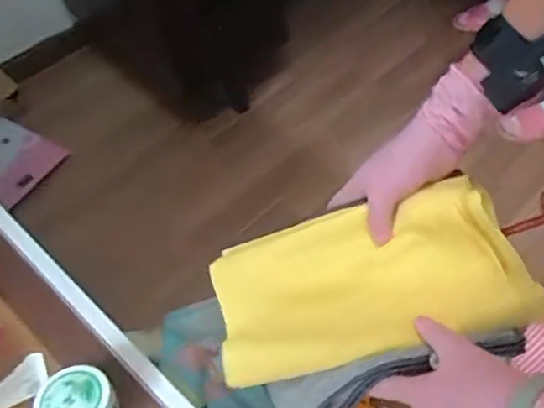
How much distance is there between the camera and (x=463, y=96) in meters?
0.47

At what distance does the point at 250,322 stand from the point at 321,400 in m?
0.10

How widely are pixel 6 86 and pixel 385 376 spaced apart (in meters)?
1.60

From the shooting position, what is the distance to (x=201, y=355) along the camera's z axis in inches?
42.62

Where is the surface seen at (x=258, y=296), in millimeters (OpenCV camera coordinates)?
(-10, 85, 536)

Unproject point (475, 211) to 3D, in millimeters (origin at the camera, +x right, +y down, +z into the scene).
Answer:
(178, 6, 489)

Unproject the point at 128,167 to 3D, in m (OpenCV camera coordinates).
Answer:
(-0.390, -0.100, 1.682)

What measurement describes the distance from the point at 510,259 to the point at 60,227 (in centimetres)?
135.4

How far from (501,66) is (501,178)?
3.428 ft

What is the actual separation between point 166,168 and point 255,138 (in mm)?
266

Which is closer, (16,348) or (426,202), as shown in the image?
(426,202)

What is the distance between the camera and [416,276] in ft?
1.65

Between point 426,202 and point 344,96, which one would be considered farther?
point 344,96

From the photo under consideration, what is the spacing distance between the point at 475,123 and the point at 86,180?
137.3 centimetres

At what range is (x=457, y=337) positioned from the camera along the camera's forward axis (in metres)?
0.46

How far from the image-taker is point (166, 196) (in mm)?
1680

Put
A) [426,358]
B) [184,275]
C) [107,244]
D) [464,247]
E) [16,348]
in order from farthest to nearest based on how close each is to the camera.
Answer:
[107,244] > [184,275] > [16,348] > [464,247] > [426,358]

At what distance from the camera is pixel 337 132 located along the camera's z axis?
68.83 inches

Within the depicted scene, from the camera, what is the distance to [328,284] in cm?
52.8

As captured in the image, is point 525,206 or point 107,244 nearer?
point 525,206

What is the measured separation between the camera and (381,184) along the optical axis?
52.3 centimetres

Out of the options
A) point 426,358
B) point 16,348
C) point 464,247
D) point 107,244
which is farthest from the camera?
point 107,244

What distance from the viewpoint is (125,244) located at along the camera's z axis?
1.64 metres
